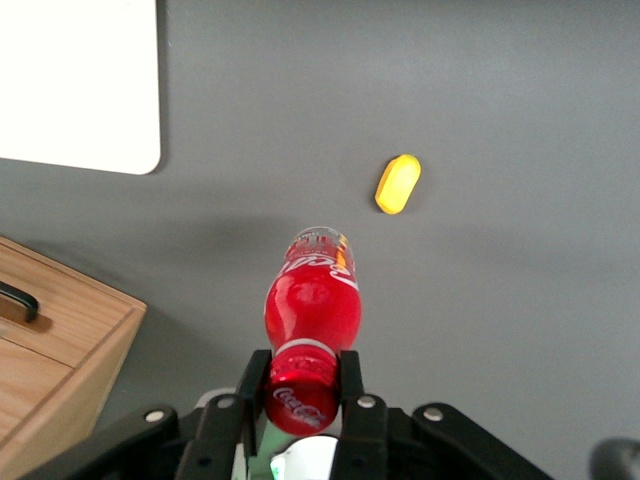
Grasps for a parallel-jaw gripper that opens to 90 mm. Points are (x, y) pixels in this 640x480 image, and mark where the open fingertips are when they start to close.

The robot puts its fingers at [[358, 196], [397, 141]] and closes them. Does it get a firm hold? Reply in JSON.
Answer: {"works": false, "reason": "slips"}

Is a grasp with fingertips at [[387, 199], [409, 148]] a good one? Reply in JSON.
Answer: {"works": false, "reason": "finger_hits_object"}

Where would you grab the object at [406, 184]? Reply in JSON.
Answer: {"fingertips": [[375, 170], [414, 190]]}

